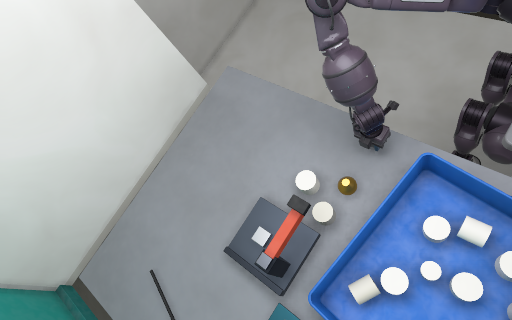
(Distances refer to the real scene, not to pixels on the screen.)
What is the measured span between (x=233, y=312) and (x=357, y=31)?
1891 millimetres

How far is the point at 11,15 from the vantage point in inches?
34.90

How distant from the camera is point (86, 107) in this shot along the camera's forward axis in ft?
3.76

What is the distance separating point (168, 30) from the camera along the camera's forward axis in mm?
2238

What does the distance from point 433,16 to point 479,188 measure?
1.58 metres

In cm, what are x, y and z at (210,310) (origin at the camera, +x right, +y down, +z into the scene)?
(-14.8, 48.9, 111.0)

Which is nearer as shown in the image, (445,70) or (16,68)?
(16,68)

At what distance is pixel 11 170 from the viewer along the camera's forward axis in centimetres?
104.9

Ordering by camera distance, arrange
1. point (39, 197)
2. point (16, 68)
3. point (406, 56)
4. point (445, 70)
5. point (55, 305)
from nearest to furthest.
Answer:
point (16, 68) → point (39, 197) → point (55, 305) → point (445, 70) → point (406, 56)

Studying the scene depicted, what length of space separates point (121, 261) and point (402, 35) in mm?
1978

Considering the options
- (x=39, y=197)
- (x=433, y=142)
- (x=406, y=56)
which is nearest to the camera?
(x=39, y=197)

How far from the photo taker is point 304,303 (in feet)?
3.31

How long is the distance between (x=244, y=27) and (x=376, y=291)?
2245 mm

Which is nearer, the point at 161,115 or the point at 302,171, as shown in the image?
the point at 302,171

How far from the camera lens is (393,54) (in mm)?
2058

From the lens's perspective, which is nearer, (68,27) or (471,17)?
(68,27)

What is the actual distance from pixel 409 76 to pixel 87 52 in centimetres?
167.8

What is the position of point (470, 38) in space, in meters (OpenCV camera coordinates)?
(1.202, -0.681, 1.913)

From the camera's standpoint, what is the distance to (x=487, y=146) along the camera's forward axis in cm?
119.9

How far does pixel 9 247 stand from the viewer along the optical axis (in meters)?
1.15

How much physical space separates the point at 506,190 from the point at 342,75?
0.55 meters

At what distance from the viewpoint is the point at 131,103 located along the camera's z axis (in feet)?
4.17

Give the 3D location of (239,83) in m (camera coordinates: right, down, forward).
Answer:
(-0.069, -0.321, 1.432)
